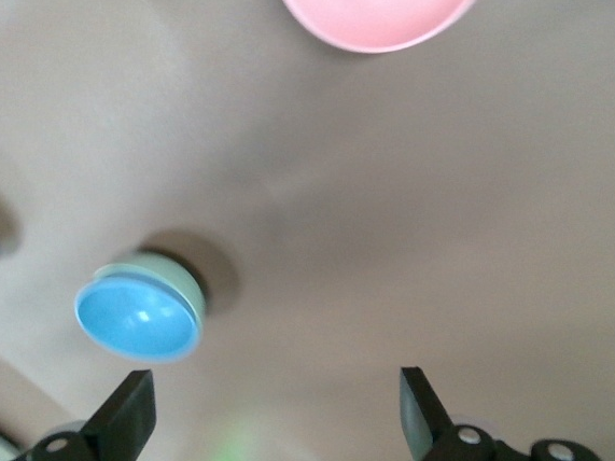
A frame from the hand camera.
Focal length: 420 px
The distance from the camera to the spot at (506, 12) comes out to 0.288 metres.
Between the spot at (281, 66) and the spot at (322, 201), the distance is 0.133 metres.
The segment joining the spot at (177, 353) and the spot at (560, 30) has a length of 0.473 metres.
The z-distance from the camera to the spot at (319, 264) is 0.458 metres.
Of the spot at (281, 66) and the spot at (322, 201), the shallower in depth is the spot at (281, 66).
The straight-line distance between the spot at (506, 12) and the spot at (35, 178) is 0.497 metres.
